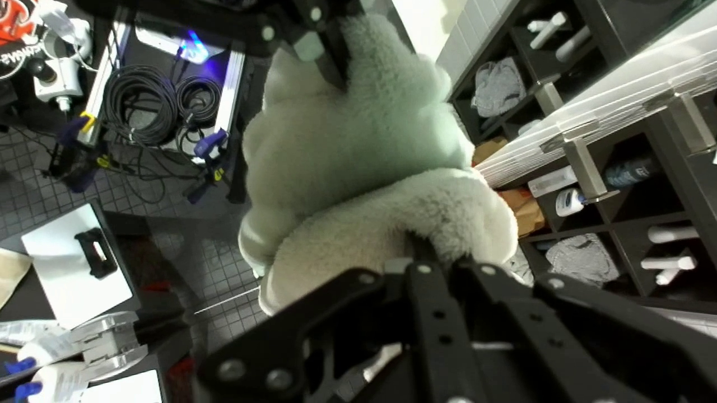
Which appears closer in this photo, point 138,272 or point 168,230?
point 138,272

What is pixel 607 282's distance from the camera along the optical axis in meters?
1.249

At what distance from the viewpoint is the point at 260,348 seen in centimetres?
8.8

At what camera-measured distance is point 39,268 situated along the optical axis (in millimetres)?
1143

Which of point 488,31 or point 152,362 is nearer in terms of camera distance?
point 152,362

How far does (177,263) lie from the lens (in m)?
1.602

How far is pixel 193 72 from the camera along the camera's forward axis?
35.06 inches

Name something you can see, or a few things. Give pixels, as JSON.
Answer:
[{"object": "towel", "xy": [358, 240]}]

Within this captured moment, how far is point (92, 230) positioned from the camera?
1.158 meters

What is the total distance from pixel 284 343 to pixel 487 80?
1.392 metres

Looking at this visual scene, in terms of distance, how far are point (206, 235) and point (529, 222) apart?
1230mm

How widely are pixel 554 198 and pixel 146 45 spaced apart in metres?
1.262

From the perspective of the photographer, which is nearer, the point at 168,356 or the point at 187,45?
the point at 187,45

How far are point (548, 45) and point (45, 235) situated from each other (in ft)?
4.936

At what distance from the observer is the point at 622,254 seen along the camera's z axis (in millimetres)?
1109

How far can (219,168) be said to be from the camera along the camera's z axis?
0.930 metres

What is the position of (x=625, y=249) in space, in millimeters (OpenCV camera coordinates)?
(713, 130, 1102)

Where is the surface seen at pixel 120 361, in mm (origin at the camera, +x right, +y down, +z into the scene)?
(-552, 370, 950)
